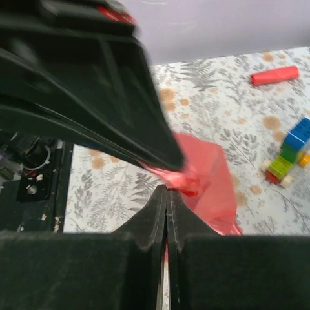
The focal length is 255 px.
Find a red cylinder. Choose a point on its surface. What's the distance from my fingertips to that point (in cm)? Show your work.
Where the fingertips would meet: pixel (166, 190), depth ≈ 14.9 cm
Red cylinder: pixel (274, 75), depth ≈ 62.5 cm
Forward = object depth − fingertip depth = 62.5 − 14.9 = 47.6 cm
Right of the fingertips ≈ 26.2 cm
Down from the fingertips ≈ -22.4 cm
Distance = √(forward² + right² + down²) = √(47.6² + 26.2² + (-22.4)²) = 58.8 cm
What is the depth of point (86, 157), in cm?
57.4
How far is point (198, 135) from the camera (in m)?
0.58
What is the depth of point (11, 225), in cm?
50.8
